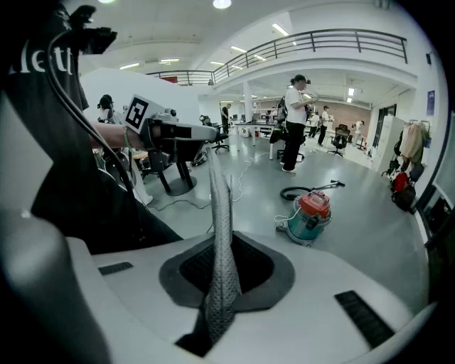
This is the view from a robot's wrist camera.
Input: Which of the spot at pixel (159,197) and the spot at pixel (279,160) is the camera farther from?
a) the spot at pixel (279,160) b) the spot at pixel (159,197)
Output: a
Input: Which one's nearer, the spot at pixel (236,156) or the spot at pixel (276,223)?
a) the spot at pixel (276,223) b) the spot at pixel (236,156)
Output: a
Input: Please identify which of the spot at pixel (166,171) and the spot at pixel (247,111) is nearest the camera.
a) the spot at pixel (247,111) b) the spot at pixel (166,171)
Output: b
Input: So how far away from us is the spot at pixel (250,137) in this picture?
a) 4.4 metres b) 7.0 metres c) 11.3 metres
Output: a
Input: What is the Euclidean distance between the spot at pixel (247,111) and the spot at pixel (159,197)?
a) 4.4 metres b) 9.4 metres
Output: a
